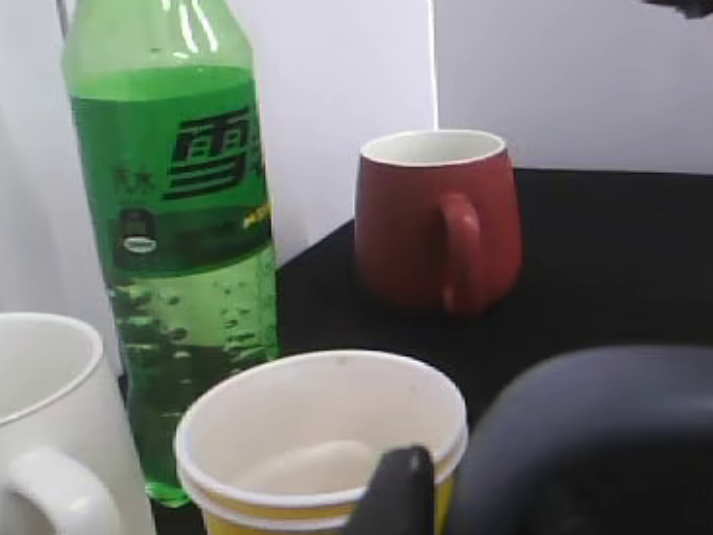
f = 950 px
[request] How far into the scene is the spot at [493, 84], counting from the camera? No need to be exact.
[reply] 29 inches.
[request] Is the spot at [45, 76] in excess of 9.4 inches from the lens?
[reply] Yes.
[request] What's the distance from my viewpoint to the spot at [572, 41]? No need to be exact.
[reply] 28 inches.
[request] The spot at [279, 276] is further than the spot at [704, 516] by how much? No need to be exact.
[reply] 10 inches.
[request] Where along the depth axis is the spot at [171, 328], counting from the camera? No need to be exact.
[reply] 13 inches.
